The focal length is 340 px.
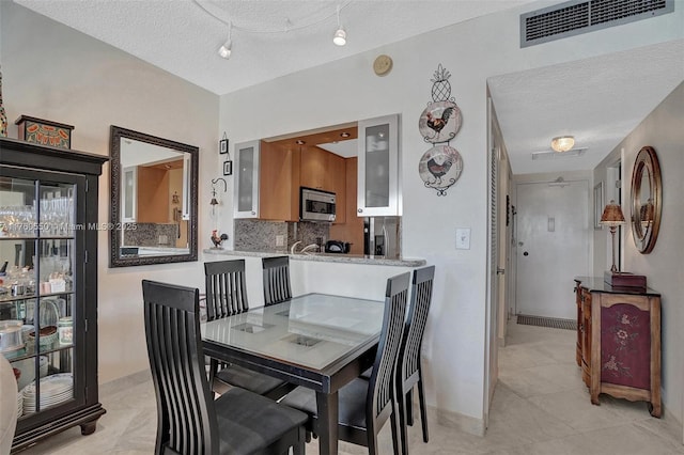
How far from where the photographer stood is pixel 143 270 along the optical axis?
2859mm

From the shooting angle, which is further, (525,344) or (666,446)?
(525,344)

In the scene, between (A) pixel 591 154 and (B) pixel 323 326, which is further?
(A) pixel 591 154

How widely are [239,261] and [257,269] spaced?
735 mm

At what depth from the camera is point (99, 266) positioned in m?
2.58

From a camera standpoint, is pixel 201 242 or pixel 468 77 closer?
pixel 468 77

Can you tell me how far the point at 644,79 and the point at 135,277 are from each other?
12.8 feet

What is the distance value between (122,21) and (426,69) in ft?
6.98

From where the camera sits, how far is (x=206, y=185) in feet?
11.3

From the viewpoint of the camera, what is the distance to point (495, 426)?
87.5 inches

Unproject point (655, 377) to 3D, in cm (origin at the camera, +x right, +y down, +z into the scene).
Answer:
(223, 107, 240)

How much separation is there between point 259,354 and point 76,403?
4.85ft

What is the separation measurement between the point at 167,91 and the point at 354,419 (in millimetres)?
3050

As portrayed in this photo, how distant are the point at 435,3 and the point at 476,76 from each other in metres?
0.51

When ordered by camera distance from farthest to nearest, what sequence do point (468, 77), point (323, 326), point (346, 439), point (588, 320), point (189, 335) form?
point (588, 320)
point (468, 77)
point (323, 326)
point (346, 439)
point (189, 335)

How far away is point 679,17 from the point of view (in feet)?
5.63

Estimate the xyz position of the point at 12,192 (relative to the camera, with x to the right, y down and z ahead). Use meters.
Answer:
(-1.83, -0.19, 1.87)

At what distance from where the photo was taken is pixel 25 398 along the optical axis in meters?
1.87

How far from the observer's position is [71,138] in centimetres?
236

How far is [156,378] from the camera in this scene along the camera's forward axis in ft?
4.38

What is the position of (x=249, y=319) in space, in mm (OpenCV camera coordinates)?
(-545, 545, 1989)

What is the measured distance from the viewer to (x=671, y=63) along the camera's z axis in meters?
1.92

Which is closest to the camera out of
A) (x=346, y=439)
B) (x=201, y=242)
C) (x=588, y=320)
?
(x=346, y=439)
